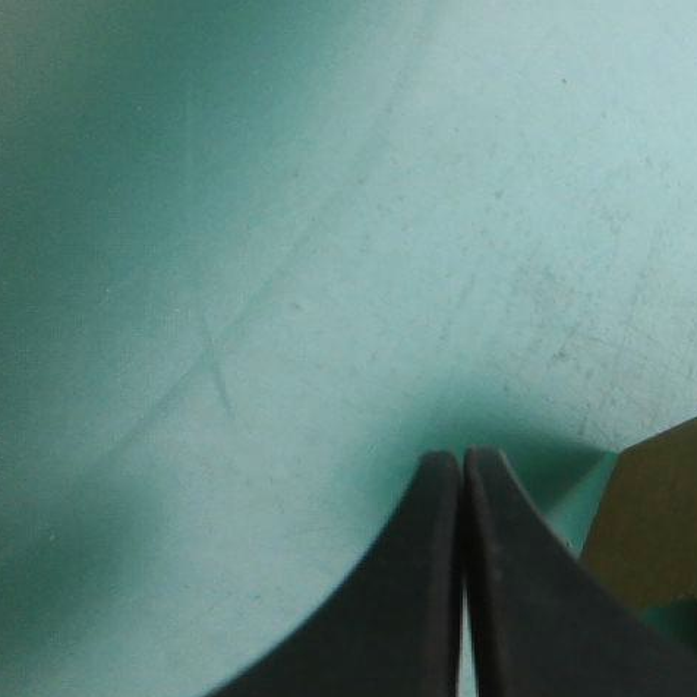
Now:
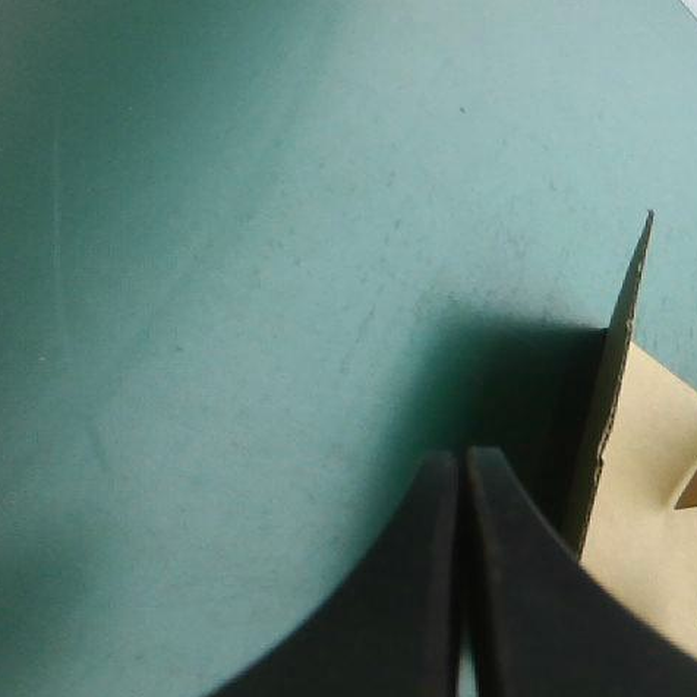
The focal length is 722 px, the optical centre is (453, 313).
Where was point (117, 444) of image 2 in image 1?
[242, 394]
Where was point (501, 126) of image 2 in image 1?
[601, 99]
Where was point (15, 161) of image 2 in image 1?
[153, 119]
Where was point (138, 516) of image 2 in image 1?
[259, 463]
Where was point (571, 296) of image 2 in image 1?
[664, 274]
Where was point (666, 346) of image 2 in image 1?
out of view
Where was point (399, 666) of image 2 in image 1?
on the gripper
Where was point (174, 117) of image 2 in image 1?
[296, 81]
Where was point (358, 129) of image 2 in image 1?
[464, 98]
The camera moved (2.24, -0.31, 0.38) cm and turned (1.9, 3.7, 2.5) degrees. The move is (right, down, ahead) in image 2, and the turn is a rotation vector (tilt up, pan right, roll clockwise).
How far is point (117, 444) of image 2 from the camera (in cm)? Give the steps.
Same point in image 1: (242, 394)
Lens distortion: small
With the camera's turn undone = (242, 394) rotated by (-1.9, -3.7, -2.5) degrees = (194, 431)
Disparity in x = 194 - 117 = 77 px
Pixels from centre = 194 - 453 = -259 px
Depth = (focal length · move right - pixels from centre · move ahead) / disparity = (722 · 2.24 - (-259) · 0.38) / 77 = (1617.28 - (-98.42)) / 77 = 1715.7 / 77 = 22.3 cm
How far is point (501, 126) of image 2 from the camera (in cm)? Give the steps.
Same point in image 1: (601, 99)
Lens distortion: small
With the camera's turn undone = (601, 99) rotated by (-1.9, -3.7, -2.5) degrees = (543, 122)
Disparity in x = 543 - 501 = 42 px
Pixels from centre = 543 - 453 = 90 px
Depth = (focal length · move right - pixels from centre · move ahead) / disparity = (722 · 2.24 - 90 · 0.38) / 42 = (1617.28 - 34.2) / 42 = 1583.08 / 42 = 37.7 cm
